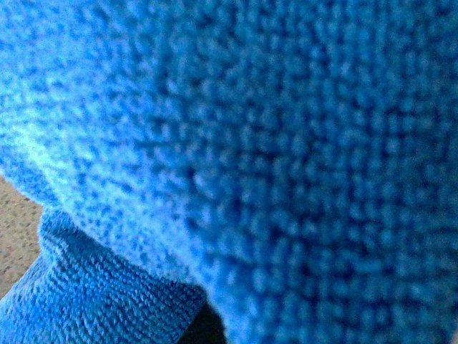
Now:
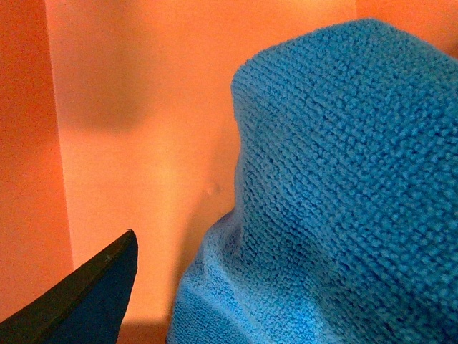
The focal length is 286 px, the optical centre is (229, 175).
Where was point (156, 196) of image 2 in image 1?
out of view
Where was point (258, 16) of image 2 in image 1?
out of view
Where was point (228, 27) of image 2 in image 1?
out of view
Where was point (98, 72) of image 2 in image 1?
out of view
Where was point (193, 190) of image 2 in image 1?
out of view
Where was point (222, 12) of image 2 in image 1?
out of view
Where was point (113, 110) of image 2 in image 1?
out of view
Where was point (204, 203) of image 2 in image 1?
out of view
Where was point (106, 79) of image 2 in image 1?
out of view
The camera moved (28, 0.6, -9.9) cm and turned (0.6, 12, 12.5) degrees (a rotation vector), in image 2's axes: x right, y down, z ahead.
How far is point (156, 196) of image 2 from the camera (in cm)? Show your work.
Match in image 1: out of view, so can't triangulate
Depth: about 21.8 cm
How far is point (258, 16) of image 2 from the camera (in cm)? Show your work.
Match in image 1: out of view, so can't triangulate
Depth: about 21.1 cm
